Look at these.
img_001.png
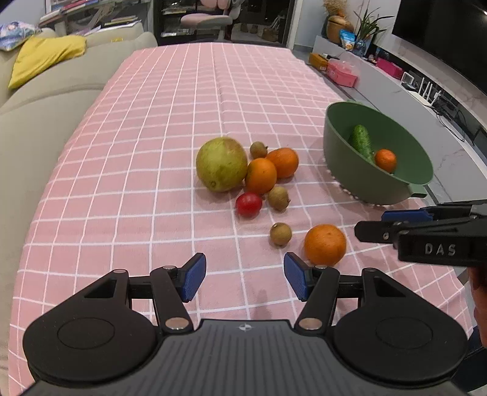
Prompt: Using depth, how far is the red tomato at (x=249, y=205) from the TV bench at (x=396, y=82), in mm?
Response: 1849 mm

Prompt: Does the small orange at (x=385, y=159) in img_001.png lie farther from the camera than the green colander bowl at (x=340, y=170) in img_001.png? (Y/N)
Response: Y

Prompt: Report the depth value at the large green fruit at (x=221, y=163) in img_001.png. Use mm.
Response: 242 mm

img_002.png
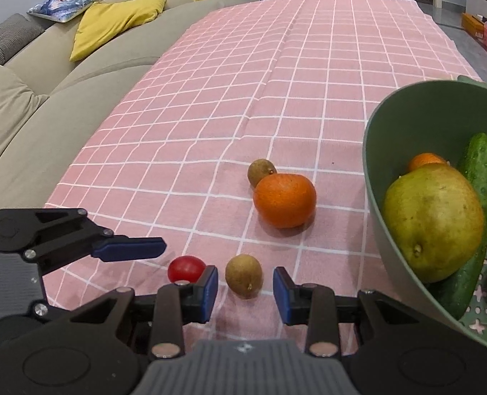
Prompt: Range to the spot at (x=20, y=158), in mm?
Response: 479 mm

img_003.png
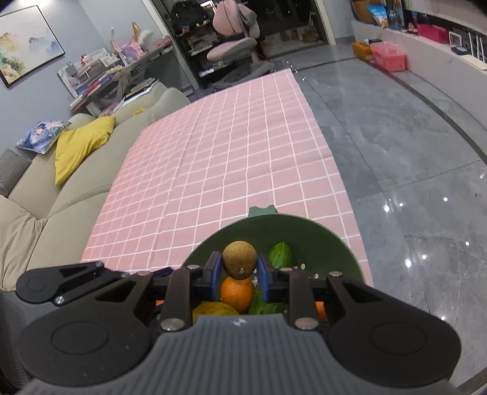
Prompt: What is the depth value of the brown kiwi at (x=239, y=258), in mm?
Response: 133 mm

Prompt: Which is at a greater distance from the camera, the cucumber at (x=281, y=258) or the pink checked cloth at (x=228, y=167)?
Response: the pink checked cloth

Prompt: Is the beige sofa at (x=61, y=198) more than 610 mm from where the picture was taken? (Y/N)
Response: Y

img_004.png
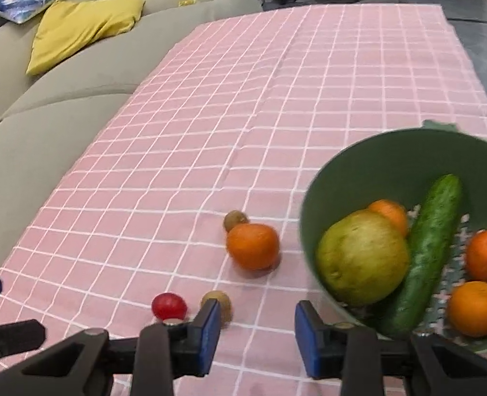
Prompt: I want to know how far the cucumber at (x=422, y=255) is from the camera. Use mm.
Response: 238 mm

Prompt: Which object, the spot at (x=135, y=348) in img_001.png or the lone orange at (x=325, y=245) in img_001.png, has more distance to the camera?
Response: the lone orange at (x=325, y=245) in img_001.png

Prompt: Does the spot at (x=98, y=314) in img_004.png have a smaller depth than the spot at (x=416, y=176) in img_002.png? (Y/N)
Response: N

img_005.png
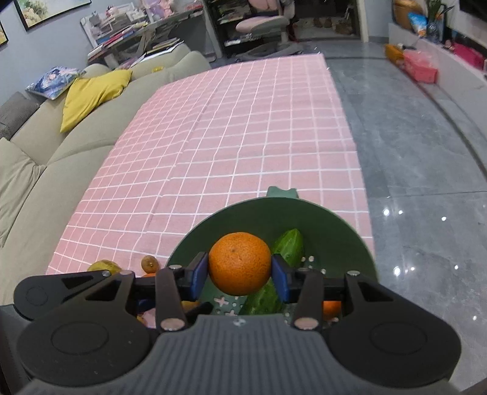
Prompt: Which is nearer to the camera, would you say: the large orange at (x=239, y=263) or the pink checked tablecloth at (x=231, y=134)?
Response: the large orange

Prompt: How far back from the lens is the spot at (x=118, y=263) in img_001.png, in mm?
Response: 210 mm

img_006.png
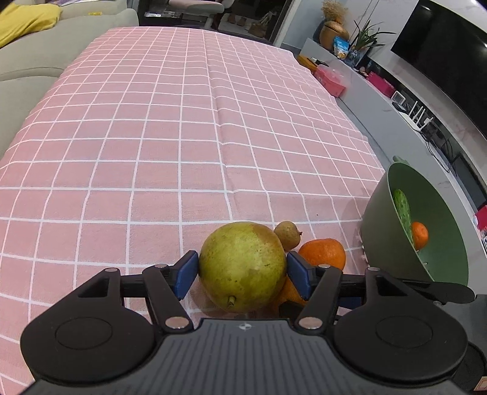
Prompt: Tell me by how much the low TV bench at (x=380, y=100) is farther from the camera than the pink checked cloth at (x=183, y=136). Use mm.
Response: 1118 mm

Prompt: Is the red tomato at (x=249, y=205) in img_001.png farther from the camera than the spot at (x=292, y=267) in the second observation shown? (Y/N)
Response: Y

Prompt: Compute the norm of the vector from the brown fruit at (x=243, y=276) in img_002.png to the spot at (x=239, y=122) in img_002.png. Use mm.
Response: 190 mm

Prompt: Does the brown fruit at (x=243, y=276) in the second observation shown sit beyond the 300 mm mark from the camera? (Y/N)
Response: N

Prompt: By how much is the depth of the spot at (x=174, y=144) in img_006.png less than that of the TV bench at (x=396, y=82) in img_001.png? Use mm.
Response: 1050 mm

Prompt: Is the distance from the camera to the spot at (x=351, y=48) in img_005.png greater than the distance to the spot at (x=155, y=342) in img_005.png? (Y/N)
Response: Y

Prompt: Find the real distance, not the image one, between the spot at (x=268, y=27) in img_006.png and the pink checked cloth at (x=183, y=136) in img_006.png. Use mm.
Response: 3234 mm

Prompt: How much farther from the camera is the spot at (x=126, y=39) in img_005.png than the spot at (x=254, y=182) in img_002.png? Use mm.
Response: 940 mm

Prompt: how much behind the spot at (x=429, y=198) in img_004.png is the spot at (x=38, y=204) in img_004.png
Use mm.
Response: 255 mm

